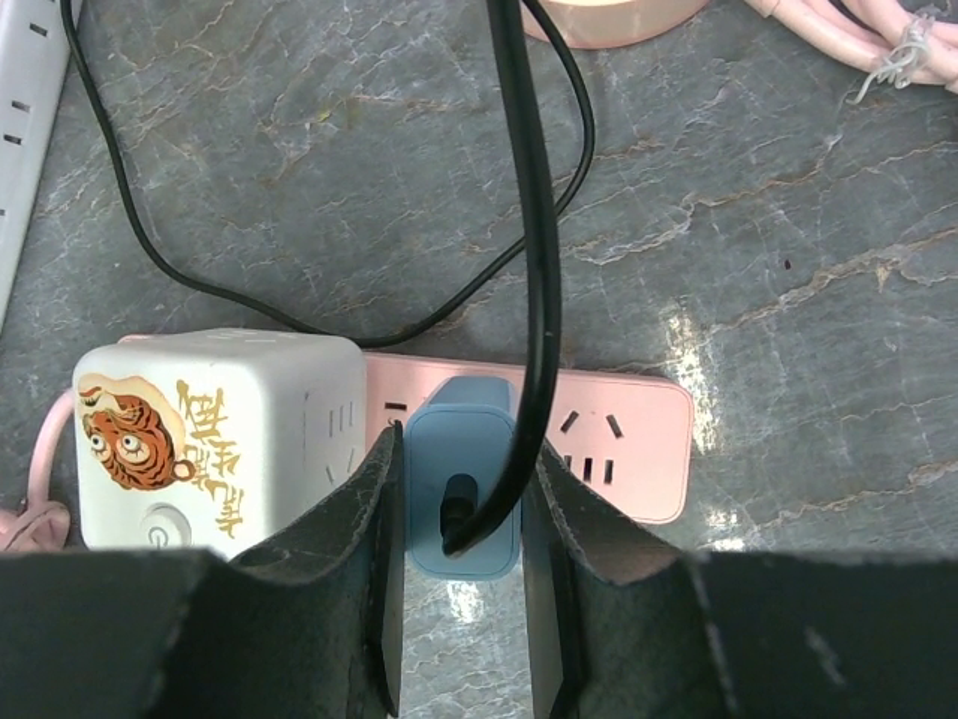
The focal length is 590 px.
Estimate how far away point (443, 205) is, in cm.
21.0
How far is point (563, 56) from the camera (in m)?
0.196
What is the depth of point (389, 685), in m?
0.088
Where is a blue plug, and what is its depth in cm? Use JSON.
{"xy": [457, 438], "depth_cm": 13.1}
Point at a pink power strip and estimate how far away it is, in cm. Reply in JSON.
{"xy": [620, 427], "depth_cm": 17.8}
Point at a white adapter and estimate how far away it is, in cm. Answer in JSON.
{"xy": [214, 433], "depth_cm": 13.4}
